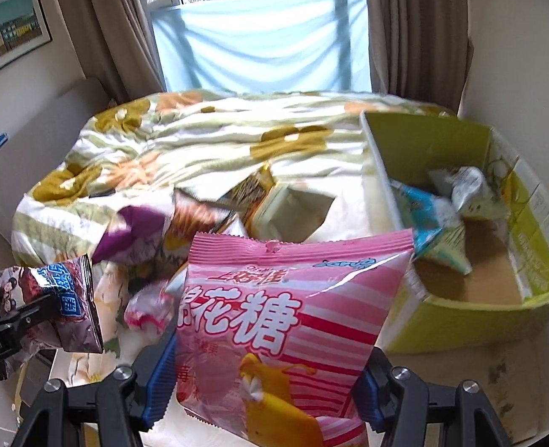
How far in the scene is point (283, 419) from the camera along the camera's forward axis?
6.9 centimetres

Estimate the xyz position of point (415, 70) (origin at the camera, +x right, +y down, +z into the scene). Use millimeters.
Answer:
(788, -876, 1104)

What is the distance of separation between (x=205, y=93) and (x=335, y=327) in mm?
1440

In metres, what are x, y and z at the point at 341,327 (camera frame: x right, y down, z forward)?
(0.022, 0.033, 0.077)

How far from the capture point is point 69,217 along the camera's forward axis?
72.2 cm

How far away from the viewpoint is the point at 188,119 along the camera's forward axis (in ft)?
3.394

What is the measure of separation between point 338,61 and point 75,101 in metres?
1.533

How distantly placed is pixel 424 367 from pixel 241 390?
0.238 meters

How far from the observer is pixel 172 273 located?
328 millimetres

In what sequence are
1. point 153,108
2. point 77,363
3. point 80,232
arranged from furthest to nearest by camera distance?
point 153,108 → point 80,232 → point 77,363

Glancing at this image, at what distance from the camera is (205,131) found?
982 millimetres

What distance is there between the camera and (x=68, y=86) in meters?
1.027

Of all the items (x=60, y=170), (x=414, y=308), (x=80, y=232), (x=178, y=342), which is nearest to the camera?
(x=178, y=342)

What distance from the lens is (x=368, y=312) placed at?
7.8cm

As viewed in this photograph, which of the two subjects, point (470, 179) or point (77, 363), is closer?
point (77, 363)

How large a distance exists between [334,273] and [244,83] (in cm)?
164.3

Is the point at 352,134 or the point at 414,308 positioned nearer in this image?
the point at 414,308

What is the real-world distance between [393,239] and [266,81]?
1.609 meters

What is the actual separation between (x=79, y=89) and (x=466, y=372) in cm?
189.3

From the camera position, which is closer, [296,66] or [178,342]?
[178,342]

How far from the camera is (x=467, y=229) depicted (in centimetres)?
30.5

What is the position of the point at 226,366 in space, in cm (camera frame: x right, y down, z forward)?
(-1.7, 5.0, 8.0)

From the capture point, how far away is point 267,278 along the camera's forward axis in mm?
97
